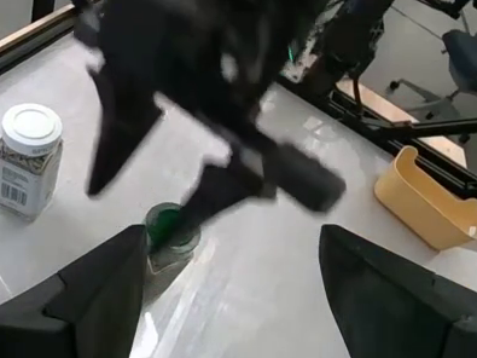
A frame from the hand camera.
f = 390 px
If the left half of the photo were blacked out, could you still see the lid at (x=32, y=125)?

no

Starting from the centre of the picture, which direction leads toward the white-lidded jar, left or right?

left

